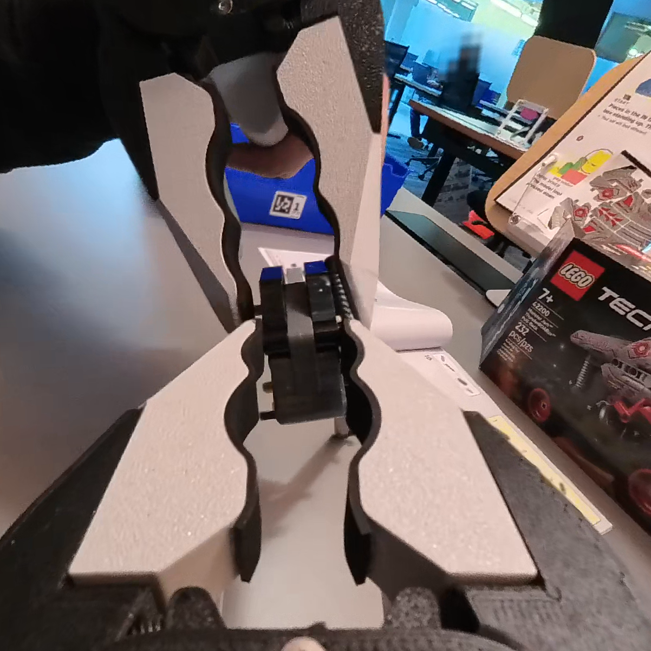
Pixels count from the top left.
Depth of the surface at x=246, y=15 from the viewer in cm? Digits only.

15.3

what is distance of the surface at x=258, y=597 to the camera
[cm] Digits only.

18.7

Looking at this photo, what's the depth of the surface at x=84, y=528 in cm? Digits only.

6.4

For this image, determine the depth of the surface at x=191, y=371. [cm] Digits only.

10.3

